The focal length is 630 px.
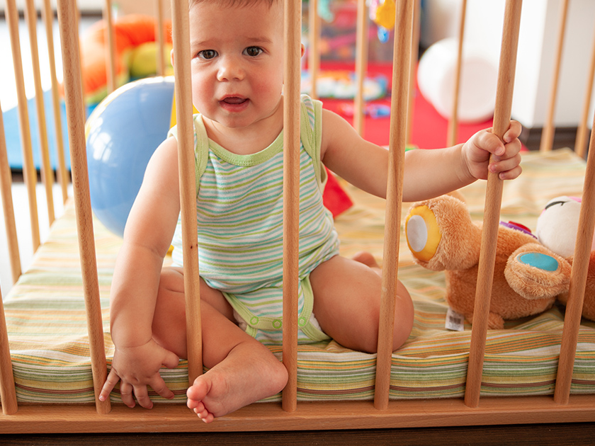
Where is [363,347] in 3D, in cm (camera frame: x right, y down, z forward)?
(9, 16, 83)

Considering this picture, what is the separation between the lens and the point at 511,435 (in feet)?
2.64

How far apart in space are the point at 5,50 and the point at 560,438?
416 centimetres

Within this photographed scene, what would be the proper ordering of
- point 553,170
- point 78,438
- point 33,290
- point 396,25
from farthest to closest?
1. point 553,170
2. point 33,290
3. point 78,438
4. point 396,25

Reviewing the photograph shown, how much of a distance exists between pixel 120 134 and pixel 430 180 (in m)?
0.56

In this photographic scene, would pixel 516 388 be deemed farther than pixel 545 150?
No

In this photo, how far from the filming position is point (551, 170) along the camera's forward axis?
1507mm

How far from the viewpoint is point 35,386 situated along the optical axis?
30.2 inches

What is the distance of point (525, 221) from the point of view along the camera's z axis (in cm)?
124

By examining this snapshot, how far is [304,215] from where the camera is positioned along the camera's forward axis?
873mm

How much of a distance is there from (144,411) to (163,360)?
88 millimetres

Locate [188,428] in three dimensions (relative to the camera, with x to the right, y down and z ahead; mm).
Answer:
(-136, 258, 779)

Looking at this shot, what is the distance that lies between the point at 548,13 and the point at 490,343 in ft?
5.48

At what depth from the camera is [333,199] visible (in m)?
1.30

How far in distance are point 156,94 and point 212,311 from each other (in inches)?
18.3

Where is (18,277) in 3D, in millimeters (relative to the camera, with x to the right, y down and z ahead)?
(-494, 97, 1086)

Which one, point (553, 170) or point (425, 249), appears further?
point (553, 170)

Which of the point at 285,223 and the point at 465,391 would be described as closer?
the point at 285,223

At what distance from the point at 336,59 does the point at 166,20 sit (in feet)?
3.51

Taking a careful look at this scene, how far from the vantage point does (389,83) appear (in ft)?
10.5

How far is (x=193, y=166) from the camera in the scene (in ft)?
2.09

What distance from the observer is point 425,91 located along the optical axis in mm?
2793

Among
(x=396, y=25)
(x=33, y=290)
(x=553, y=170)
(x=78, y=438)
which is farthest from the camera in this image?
(x=553, y=170)
